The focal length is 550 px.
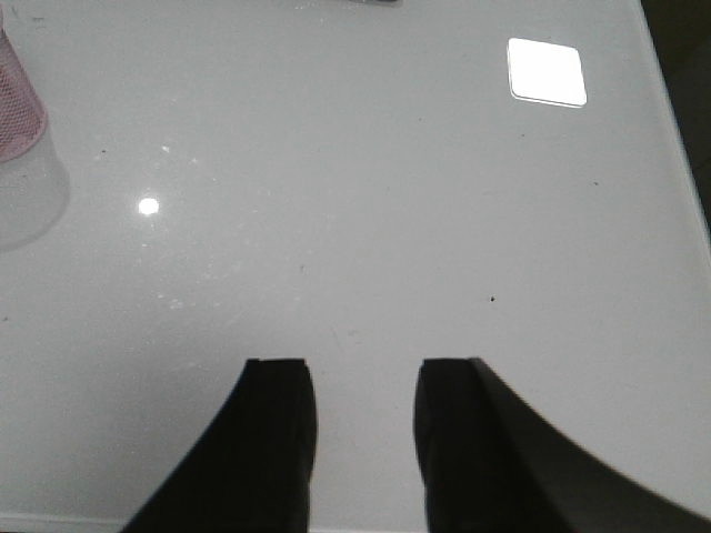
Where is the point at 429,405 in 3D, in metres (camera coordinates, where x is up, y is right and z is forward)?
(-0.027, 0.014, 0.098)

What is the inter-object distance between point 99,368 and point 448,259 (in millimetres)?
263

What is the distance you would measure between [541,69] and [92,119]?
16.52 inches

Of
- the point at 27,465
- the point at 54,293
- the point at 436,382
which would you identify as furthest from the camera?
the point at 54,293

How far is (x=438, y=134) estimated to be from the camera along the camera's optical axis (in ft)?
1.617

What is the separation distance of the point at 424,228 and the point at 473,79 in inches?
7.07

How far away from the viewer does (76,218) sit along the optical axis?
0.406m

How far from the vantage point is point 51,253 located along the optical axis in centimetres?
39.1

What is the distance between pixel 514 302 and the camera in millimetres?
427

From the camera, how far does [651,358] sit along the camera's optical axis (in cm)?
42.3

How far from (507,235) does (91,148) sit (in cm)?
34.1

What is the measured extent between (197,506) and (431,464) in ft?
0.131

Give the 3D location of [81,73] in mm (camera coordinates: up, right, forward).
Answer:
(152, -228, 465)

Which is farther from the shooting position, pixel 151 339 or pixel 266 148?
pixel 266 148

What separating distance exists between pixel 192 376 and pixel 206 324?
0.037 meters

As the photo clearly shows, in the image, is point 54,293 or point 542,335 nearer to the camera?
point 54,293

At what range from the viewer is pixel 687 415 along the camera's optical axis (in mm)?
406

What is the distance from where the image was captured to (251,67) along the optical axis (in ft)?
1.630

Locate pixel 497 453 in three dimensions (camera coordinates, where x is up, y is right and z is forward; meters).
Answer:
(-0.031, 0.022, 0.084)

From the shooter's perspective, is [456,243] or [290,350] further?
[456,243]

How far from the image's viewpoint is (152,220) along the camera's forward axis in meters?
0.414

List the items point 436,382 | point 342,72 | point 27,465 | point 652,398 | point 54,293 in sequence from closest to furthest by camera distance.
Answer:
1. point 436,382
2. point 27,465
3. point 54,293
4. point 652,398
5. point 342,72

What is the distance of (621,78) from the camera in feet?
1.842
